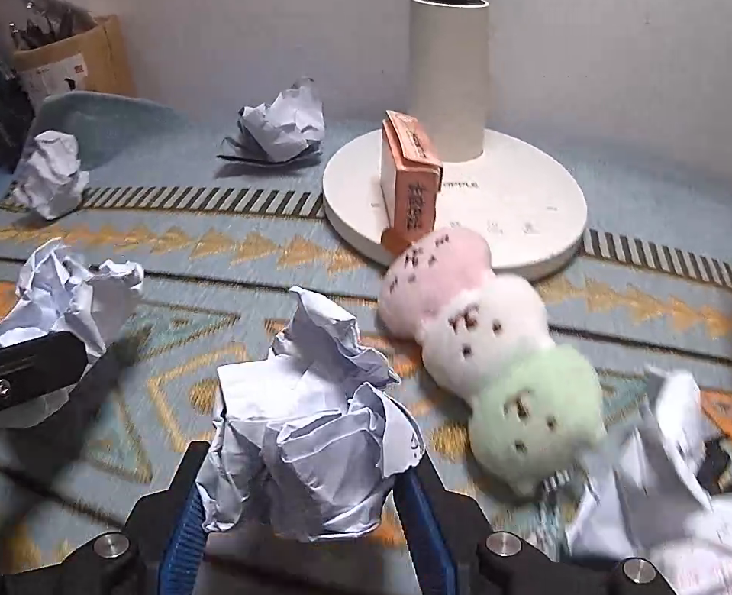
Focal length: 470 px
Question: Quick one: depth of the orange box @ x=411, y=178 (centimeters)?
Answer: 20.0cm or so.

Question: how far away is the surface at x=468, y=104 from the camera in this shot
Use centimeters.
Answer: 25.7cm or so.

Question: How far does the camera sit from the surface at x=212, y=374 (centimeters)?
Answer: It's about 19.1cm away.

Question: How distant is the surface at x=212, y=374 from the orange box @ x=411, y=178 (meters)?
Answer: Straight line: 0.121m.

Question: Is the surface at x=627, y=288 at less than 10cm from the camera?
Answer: no

